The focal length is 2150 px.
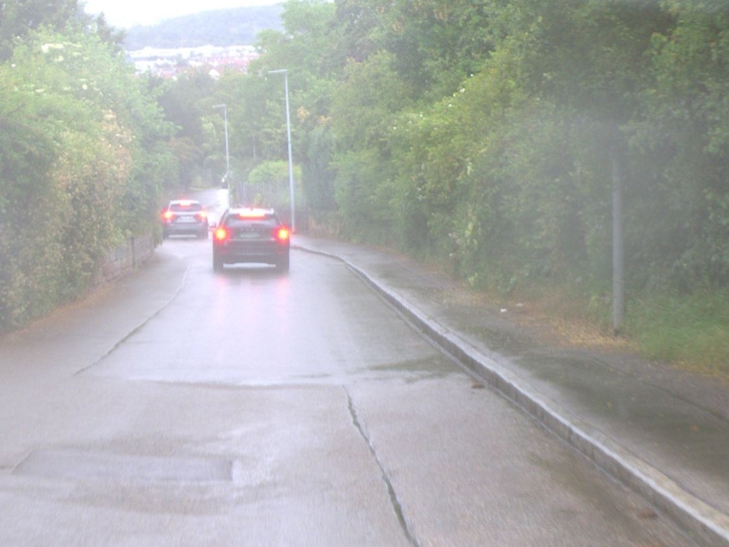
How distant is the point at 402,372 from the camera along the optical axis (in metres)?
19.7

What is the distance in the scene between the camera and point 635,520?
34.7ft

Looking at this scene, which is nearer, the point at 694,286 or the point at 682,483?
the point at 682,483

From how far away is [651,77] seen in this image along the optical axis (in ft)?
67.2

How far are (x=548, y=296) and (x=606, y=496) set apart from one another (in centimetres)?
1717

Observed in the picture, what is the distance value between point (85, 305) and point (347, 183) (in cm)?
4215

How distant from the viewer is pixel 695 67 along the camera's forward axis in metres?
18.3

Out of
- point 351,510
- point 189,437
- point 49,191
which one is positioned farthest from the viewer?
point 49,191

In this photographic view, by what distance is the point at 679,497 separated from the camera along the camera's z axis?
34.9 feet

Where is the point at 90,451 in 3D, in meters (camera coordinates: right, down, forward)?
(-1.59, 1.03, 12.48)

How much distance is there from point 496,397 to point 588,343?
3.59 meters

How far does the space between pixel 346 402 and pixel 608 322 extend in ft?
25.0

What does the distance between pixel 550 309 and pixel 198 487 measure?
1461 cm

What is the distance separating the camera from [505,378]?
61.8ft

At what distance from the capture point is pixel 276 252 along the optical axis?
48529 mm

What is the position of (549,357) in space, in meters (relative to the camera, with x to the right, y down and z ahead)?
(1.62, 0.73, 18.90)

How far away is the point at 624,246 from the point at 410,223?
36396 mm

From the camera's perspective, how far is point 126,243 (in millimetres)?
41963

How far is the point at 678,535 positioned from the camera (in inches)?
395

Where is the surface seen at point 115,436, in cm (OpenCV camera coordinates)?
(-162, 105, 1393)

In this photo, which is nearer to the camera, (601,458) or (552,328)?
(601,458)

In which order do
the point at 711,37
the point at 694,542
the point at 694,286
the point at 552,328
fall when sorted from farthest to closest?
the point at 552,328, the point at 694,286, the point at 711,37, the point at 694,542

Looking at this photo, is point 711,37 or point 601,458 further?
point 711,37
